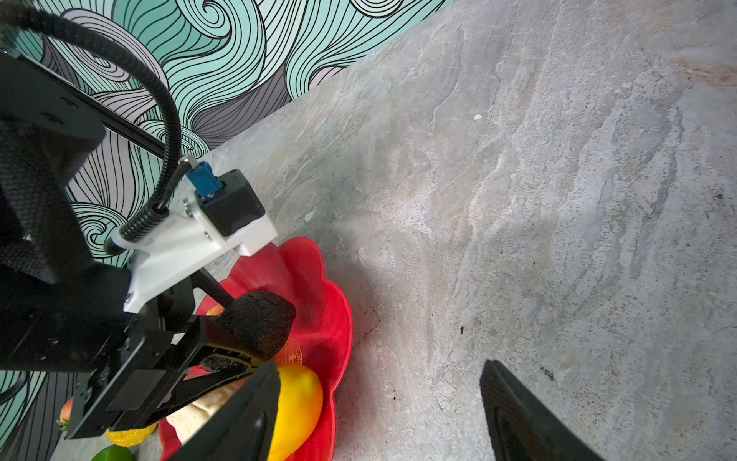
Q1. How far is the avocado at 259,323 displaced sideways from the gripper fingers?
1. left: 0.100 metres
2. right: 0.100 metres
A1. 1.

Q2. Distance the end effector must still advance to come level with the avocado at 259,323?
1. 0.102 metres
2. 0.224 metres
A2. 1.

